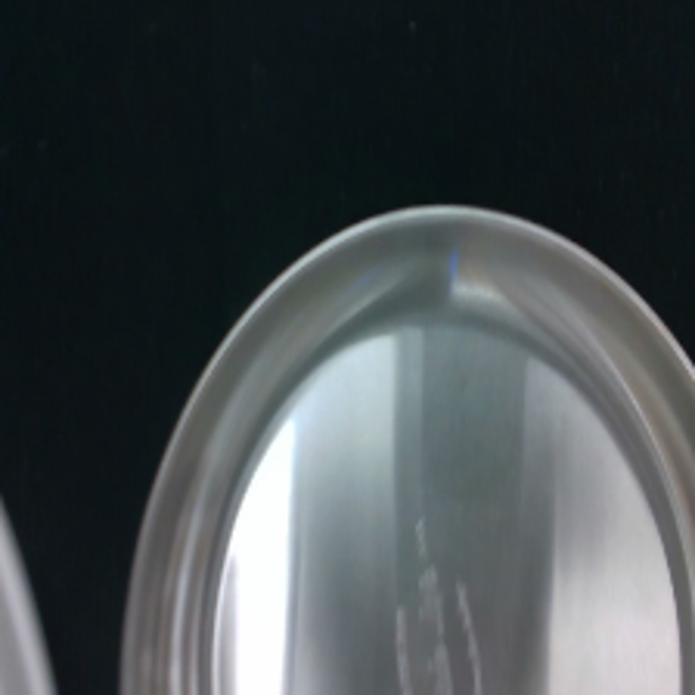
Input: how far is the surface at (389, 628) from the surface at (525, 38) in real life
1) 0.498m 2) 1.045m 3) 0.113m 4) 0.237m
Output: 3)
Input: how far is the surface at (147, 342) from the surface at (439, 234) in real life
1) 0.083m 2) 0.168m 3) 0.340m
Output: 1)
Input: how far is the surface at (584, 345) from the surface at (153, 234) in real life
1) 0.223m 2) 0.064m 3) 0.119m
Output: 3)
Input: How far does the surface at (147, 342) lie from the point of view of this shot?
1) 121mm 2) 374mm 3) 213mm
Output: 3)
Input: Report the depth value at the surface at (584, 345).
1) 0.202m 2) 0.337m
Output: 1)
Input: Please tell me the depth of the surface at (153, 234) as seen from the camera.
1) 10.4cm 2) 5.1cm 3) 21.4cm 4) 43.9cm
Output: 3)
